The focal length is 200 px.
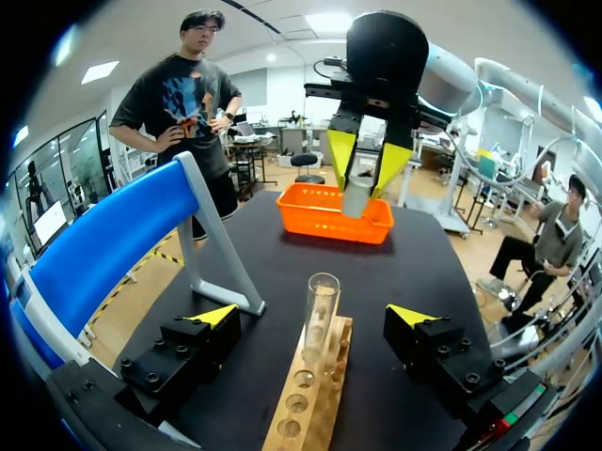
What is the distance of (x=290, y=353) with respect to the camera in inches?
10.55

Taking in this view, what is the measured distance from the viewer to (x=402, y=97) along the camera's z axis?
127 millimetres

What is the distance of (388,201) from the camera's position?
8.246 feet

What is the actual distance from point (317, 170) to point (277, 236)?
320.8 centimetres

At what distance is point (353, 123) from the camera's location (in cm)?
12.5

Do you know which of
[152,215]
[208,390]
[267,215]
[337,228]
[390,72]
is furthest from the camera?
[267,215]

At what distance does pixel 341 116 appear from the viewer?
128mm

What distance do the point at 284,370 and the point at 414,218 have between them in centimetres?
60.4

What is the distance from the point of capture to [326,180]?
3.065m

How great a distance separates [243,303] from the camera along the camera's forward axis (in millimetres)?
328

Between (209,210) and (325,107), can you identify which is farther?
(325,107)

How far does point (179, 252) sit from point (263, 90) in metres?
5.008

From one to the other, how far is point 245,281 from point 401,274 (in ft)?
1.069

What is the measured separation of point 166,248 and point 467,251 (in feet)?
10.349

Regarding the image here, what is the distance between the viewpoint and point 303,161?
1.972m

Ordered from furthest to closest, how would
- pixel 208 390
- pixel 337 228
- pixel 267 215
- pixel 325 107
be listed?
pixel 325 107 > pixel 267 215 > pixel 337 228 > pixel 208 390

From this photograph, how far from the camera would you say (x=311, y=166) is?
3.558 meters

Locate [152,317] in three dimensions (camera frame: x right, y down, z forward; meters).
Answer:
(-0.317, 0.165, 0.283)

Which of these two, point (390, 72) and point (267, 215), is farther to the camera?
point (267, 215)

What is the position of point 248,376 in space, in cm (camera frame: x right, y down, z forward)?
(-9.1, 20.8, 23.0)

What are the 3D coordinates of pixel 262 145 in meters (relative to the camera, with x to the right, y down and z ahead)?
(-0.539, -1.021, 2.057)

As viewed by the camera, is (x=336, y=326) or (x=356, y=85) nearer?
(x=356, y=85)

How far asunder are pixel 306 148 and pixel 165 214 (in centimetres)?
398.6
